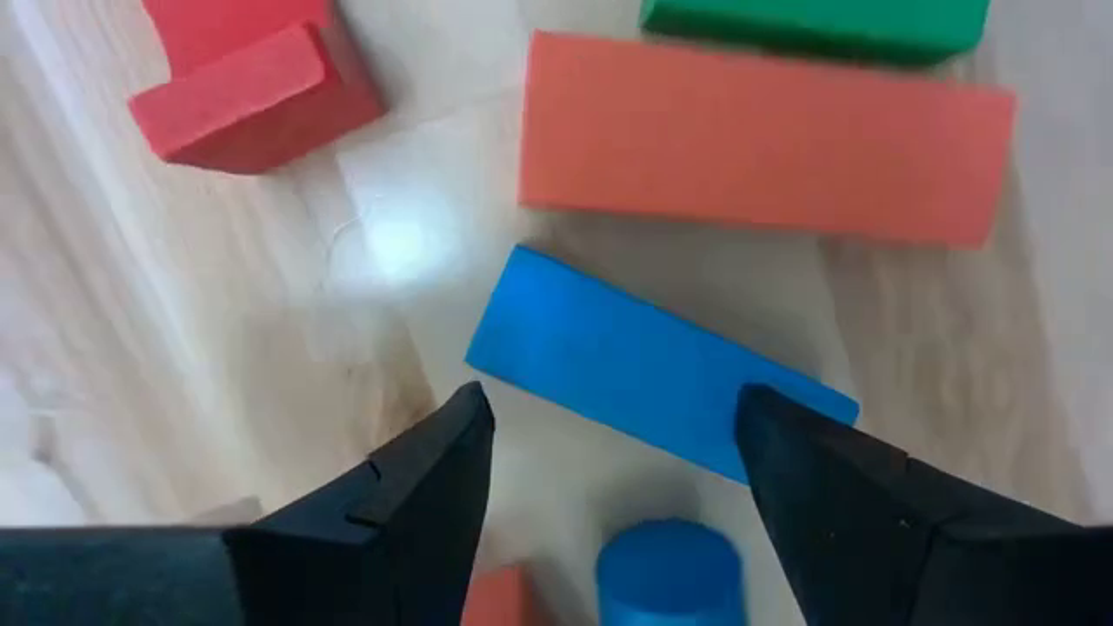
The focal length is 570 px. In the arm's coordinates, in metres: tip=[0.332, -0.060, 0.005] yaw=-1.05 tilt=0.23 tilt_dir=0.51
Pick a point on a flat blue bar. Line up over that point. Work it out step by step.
Flat blue bar: pixel (653, 364)
Spot straight below the gripper: (614, 416)
Error right in the picture ≈ 0.006 m
Error up in the picture ≈ 0.011 m
Picture right, in the arm's axes = (cos(yaw), sin(yaw)) = (cos(-1.05), sin(-1.05)) = (0.498, -0.867)
Picture up, in the arm's axes = (-sin(yaw), cos(yaw)) = (0.867, 0.498)
Move = error right × picture right + error up × picture up = 0.006 × (0.498, -0.867) + 0.011 × (0.867, 0.498) = (0.013, 0.000) m
Target = tip + move = (0.332, -0.060) + (0.013, 0.000) = (0.345, -0.060) m
Length of the move = √(0.013² + 0.000²) = 0.013 m
Already lined up (within 0.02 m)? 0.013 < 0.02, so yes
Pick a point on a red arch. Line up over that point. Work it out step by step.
Red arch: pixel (244, 79)
Spot straight below the gripper: (614, 416)
Error right in the picture ≈ -0.053 m
Error up in the picture ≈ 0.056 m
Picture right, in the arm's axes = (cos(yaw), sin(yaw)) = (cos(-1.05), sin(-1.05)) = (0.498, -0.867)
Picture up, in the arm's axes = (-sin(yaw), cos(yaw)) = (0.867, 0.498)
Move = error right × picture right + error up × picture up = -0.053 × (0.498, -0.867) + 0.056 × (0.867, 0.498) = (0.022, 0.074) m
Target = tip + move = (0.332, -0.060) + (0.022, 0.074) = (0.354, 0.014) m
Length of the move = √(0.022² + 0.074²) = 0.077 m
Already lined up (within 0.02 m)? 0.077 ≥ 0.02, so no
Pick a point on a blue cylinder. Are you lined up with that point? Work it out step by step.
Blue cylinder: pixel (670, 574)
Spot straight below the gripper: (614, 416)
Error right in the picture ≈ 0.010 m
Error up in the picture ≈ -0.027 m
Picture right, in the arm's axes = (cos(yaw), sin(yaw)) = (cos(-1.05), sin(-1.05)) = (0.498, -0.867)
Picture up, in the arm's axes = (-sin(yaw), cos(yaw)) = (0.867, 0.498)
Move = error right × picture right + error up × picture up = 0.010 × (0.498, -0.867) + (-0.027) × (0.867, 0.498) = (-0.018, -0.022) m
Target = tip + move = (0.332, -0.060) + (-0.018, -0.022) = (0.314, -0.082) m
Length of the move = √((-0.018)² + (-0.022)²) = 0.028 m
Lined up (within 0.02 m)? 0.028 ≥ 0.02, so no
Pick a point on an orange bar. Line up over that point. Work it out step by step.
Orange bar: pixel (764, 134)
Spot straight below the gripper: (614, 416)
Error right in the picture ≈ 0.023 m
Error up in the picture ≈ 0.049 m
Picture right, in the arm's axes = (cos(yaw), sin(yaw)) = (cos(-1.05), sin(-1.05)) = (0.498, -0.867)
Picture up, in the arm's axes = (-sin(yaw), cos(yaw)) = (0.867, 0.498)
Move = error right × picture right + error up × picture up = 0.023 × (0.498, -0.867) + 0.049 × (0.867, 0.498) = (0.054, 0.004) m
Target = tip + move = (0.332, -0.060) + (0.054, 0.004) = (0.386, -0.056) m
Length of the move = √(0.054² + 0.004²) = 0.054 m
Already lined up (within 0.02 m)? 0.054 ≥ 0.02, so no
